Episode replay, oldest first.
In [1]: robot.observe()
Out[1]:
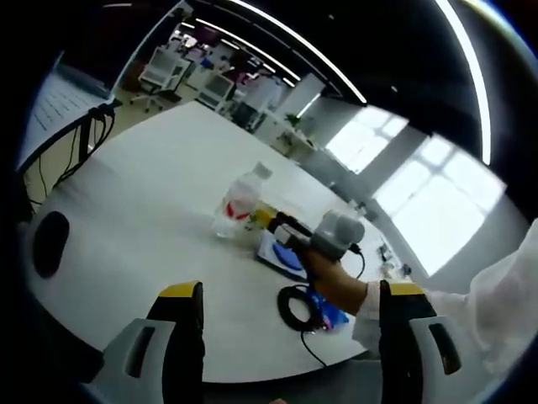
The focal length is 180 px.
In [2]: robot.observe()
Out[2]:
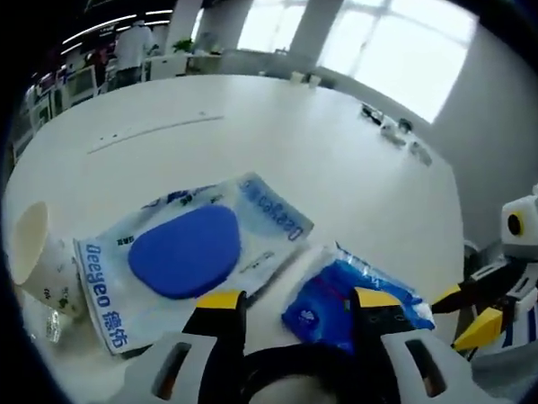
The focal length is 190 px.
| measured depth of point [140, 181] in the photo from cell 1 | 27.7 cm. |
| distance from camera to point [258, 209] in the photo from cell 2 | 19.3 cm. |
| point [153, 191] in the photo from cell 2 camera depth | 19.5 cm. |
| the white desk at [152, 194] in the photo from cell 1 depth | 28.4 cm. |
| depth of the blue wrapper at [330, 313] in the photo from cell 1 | 36.7 cm. |
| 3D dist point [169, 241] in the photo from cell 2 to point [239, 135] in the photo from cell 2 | 23.9 cm. |
